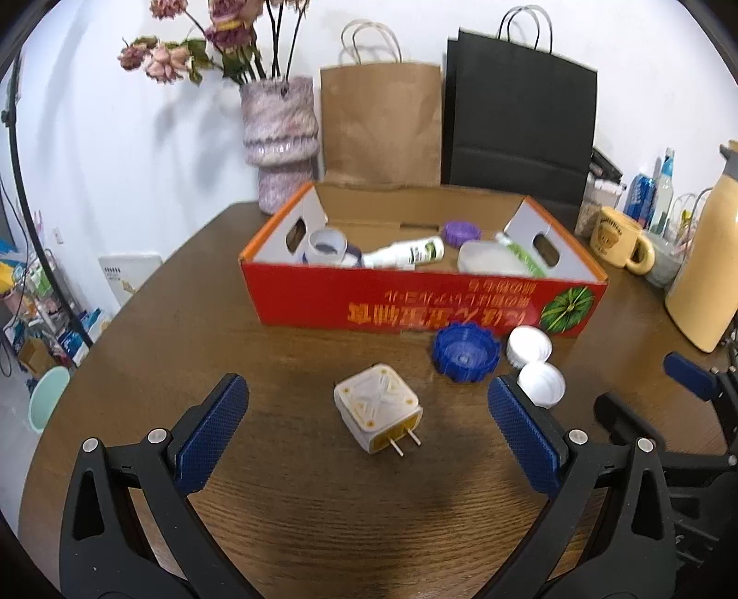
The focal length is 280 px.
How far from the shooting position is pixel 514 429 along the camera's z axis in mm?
78

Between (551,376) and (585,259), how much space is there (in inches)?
5.22

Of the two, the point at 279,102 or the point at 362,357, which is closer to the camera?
the point at 362,357

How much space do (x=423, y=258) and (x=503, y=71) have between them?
0.317 metres

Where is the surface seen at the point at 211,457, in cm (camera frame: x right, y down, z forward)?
(-4.8, 5.2, 6.8)

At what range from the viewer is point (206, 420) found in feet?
0.231

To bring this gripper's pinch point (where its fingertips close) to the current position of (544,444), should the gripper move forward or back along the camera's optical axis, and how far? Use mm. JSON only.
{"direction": "back", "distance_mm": 71}

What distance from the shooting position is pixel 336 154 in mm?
446

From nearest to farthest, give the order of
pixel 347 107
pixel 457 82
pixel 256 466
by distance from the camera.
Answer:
pixel 256 466 → pixel 457 82 → pixel 347 107

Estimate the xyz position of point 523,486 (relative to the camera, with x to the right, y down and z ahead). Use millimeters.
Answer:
(100, 124, 129)

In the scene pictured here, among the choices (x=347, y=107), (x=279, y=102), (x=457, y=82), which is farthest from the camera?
(x=347, y=107)

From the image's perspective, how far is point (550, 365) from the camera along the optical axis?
20.6 centimetres

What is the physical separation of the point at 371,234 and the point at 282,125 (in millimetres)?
216

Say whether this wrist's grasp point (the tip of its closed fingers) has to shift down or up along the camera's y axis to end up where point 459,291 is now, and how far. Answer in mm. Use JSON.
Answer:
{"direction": "up", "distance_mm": 35}

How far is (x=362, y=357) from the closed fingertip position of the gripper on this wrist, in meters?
0.095

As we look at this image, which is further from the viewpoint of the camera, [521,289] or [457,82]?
[457,82]

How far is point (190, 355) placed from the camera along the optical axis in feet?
0.713

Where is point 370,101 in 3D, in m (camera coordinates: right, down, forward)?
(0.006, -0.305, 0.381)

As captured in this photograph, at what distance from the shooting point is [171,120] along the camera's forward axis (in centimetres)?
44.4

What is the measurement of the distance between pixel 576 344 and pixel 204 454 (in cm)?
30.0

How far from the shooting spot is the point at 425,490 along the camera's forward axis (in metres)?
0.137

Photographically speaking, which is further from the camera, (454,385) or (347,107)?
(347,107)

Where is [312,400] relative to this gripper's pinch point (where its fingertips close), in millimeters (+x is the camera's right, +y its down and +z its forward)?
(-38, 43, 60)

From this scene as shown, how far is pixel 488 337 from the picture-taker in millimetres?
212

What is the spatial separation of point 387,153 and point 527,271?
291mm

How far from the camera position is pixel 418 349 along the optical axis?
0.228 meters

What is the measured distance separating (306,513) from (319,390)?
0.300 ft
